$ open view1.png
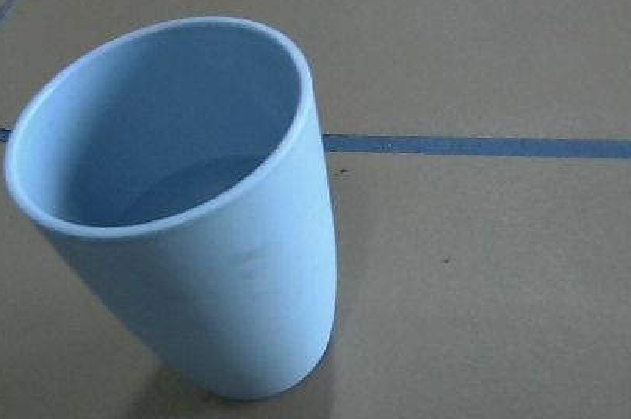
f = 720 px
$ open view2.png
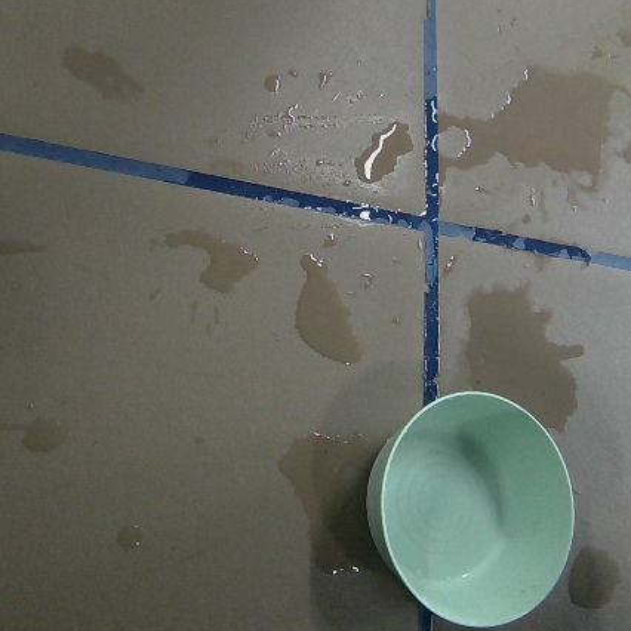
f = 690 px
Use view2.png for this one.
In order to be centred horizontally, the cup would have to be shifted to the left.
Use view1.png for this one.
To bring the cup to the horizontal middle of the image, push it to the right.
